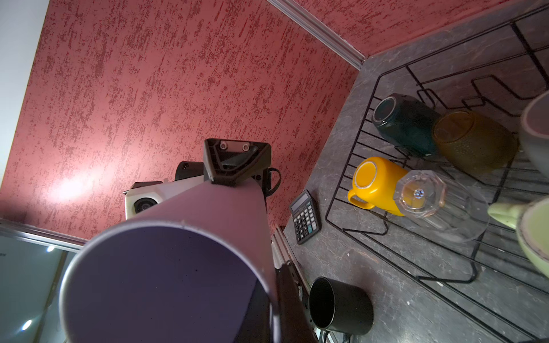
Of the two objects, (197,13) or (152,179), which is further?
(152,179)

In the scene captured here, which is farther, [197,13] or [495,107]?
[197,13]

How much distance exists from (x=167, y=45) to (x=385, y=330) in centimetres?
88.2

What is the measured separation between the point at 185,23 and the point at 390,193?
28.87 inches

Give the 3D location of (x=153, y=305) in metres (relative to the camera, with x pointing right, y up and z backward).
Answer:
(-0.068, -0.075, -0.112)

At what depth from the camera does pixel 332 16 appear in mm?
637

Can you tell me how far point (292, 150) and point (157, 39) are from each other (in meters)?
0.582

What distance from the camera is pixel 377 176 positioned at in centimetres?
32.5

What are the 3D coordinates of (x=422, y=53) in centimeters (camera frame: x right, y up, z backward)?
(39.0, 27.4, -49.3)

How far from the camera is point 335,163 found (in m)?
0.659

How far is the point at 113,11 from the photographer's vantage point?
0.569 metres

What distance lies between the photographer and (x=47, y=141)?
0.607m

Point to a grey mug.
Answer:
(537, 131)

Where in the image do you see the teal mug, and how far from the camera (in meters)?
(407, 124), 0.325 meters

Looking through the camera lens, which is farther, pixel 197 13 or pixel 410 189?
pixel 197 13

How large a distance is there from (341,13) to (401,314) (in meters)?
0.743

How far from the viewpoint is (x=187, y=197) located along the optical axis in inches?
3.78

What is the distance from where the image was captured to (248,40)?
0.673 m

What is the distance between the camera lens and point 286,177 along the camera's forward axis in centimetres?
83.2
